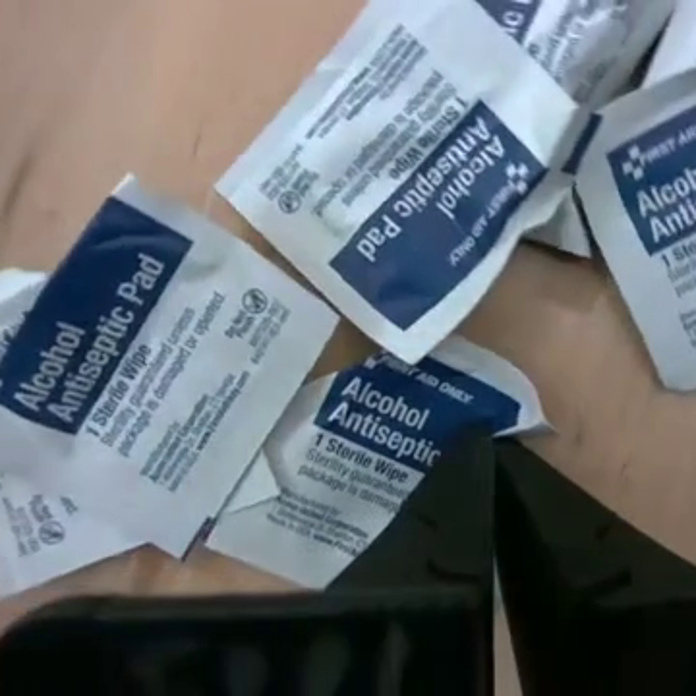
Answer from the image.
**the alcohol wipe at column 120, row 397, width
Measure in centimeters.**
The real width of the alcohol wipe at column 120, row 397 is roughly 3.4 centimeters.

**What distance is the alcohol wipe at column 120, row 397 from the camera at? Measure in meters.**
The alcohol wipe at column 120, row 397 is at a depth of 0.084 meters.

